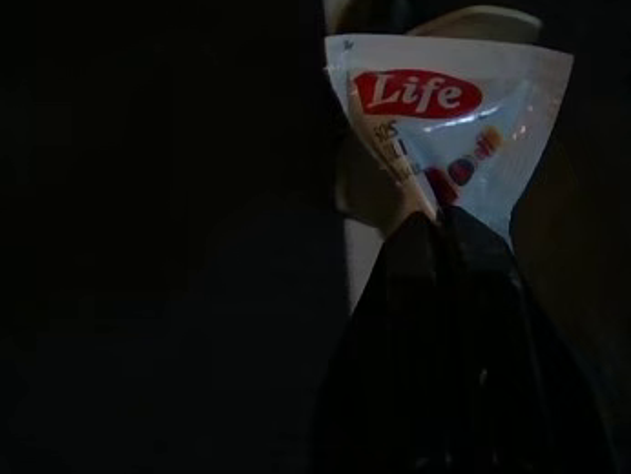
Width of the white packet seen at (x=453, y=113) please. I'd estimate 3.6 centimetres.
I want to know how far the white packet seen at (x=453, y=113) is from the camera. I'd say 12.2 centimetres.
